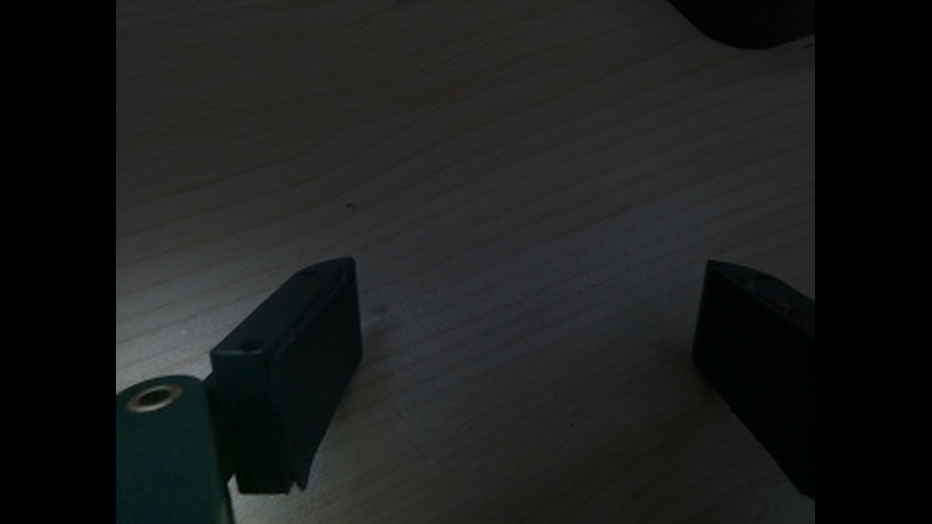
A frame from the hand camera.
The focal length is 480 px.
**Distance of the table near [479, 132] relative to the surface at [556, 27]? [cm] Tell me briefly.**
About 5.5 cm.

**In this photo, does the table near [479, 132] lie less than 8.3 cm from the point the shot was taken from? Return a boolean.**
false

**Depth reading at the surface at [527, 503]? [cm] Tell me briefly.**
Maybe 9.5 cm.

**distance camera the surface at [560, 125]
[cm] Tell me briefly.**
Somewhere near 14.0 cm.

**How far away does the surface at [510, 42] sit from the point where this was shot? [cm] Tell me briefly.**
Approximately 15.8 cm.

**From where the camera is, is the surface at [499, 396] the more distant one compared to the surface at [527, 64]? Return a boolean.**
false

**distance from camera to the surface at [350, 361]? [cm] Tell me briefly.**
Close to 9.2 cm.

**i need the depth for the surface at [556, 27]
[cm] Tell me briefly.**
I'd say 16.2 cm.

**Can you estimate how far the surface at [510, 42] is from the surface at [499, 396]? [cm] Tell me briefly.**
About 11.6 cm.

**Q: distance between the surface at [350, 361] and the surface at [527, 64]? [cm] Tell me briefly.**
My estimate is 11.1 cm.

